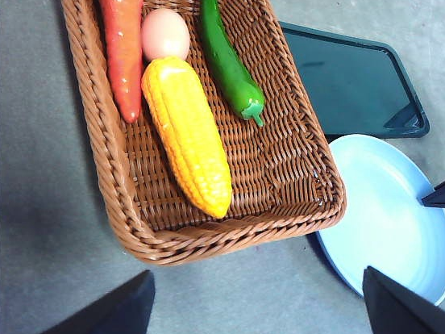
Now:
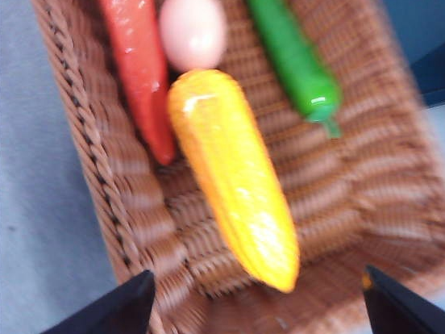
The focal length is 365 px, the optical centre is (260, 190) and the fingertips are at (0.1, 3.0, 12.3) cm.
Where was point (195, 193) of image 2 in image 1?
[150, 151]
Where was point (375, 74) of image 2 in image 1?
[288, 92]
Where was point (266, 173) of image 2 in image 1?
[215, 130]
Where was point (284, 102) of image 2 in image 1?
[224, 106]
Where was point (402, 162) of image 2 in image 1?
[304, 150]
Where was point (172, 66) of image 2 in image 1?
[145, 58]
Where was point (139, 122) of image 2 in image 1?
[118, 86]
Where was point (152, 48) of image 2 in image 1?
[136, 38]
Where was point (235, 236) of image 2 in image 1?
[189, 168]
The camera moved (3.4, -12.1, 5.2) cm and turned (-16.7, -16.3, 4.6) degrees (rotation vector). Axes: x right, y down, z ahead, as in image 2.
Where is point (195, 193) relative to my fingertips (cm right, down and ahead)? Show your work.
In image 1: (150, 151)
Lens distortion: small
With the camera's turn undone = (150, 151) rotated by (16.7, 16.3, -4.6) degrees = (246, 46)
Disparity in y = 46 − 193 = -147 px
Pixels from centre = 46 − 190 = -144 px
Depth = (focal length × move down − pixels from centre × move ahead) ÷ disparity = (365 × (-12.1) − (-144) × 5.2) ÷ (-147) = (-4416.5 − (-748.8)) ÷ (-147) = -3667.7 ÷ (-147) = 25.0 cm
Right of the camera = (x − centre x) × depth ÷ focal length = (195 − 260) × 25.0 ÷ 365 = -4.5 cm
Down from the camera = (y − centre y) × depth ÷ focal length = (193 − 190) × 25.0 ÷ 365 = 0.2 cm
From the fingertips = (right, down, depth) − fingertips = (-4.5, 0.2, 25.0) − (0.1, 3.0, 12.3) = (-4.6, -2.8, 12.7) cm
Between the fingers? no
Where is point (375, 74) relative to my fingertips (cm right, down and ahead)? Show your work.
In image 1: (288, 92)
Lens distortion: small
With the camera's turn undone = (288, 92) rotated by (16.7, 16.3, -4.6) degrees = (396, -56)
Disparity in y = -56 − 74 = -130 px
Pixels from centre = -56 − 190 = -246 px
Depth = (focal length × move down − pixels from centre × move ahead) ÷ disparity = (365 × (-12.1) − (-246) × 5.2) ÷ (-130) = (-4416.5 − (-1279.2)) ÷ (-130) = -3137.3 ÷ (-130) = 24.1 cm
Right of the camera = (x − centre x) × depth ÷ focal length = (375 − 260) × 24.1 ÷ 365 = 7.6 cm
Down from the camera = (y − centre y) × depth ÷ focal length = (74 − 190) × 24.1 ÷ 365 = -7.7 cm
From the fingertips = (right, down, depth) − fingertips = (7.6, -7.7, 24.1) − (0.1, 3.0, 12.3) = (7.5, -10.7, 11.8) cm
Between the fingers? no
